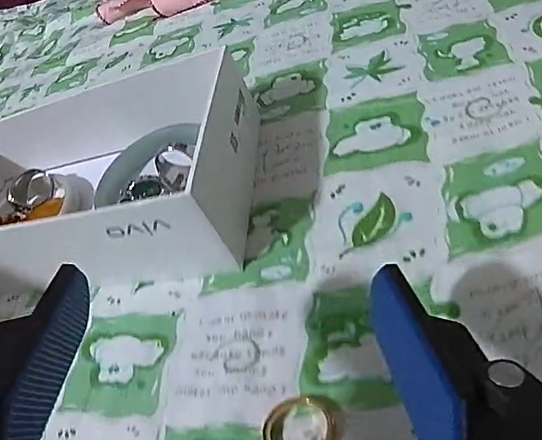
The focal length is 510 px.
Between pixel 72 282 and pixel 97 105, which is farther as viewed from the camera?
pixel 97 105

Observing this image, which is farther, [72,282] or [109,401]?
[109,401]

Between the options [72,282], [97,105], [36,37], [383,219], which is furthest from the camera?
[36,37]

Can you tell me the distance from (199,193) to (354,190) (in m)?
0.064

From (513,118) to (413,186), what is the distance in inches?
2.09

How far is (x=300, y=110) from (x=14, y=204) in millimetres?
166

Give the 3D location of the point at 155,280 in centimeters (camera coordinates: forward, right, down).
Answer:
(20.4, -4.7, 2.6)

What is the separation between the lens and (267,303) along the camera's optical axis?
17.7cm

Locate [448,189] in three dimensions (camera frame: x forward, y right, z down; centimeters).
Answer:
(17.9, 6.6, -1.0)

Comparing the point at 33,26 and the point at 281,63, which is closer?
the point at 281,63

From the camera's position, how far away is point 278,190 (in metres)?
0.213

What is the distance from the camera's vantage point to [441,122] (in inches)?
7.95

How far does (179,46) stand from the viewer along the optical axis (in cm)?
33.7

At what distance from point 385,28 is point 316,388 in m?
0.199

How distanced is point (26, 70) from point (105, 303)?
327 mm

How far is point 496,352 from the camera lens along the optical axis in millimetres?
136

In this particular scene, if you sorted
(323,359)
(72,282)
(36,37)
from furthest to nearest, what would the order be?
(36,37), (323,359), (72,282)

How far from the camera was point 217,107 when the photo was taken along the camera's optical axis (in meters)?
0.196

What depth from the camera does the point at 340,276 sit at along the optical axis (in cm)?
17.3

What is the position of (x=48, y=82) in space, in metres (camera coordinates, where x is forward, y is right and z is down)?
(0.385, -0.188, -0.114)

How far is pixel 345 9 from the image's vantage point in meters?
0.290

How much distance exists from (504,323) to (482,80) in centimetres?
11.8

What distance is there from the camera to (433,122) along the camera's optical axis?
0.669ft
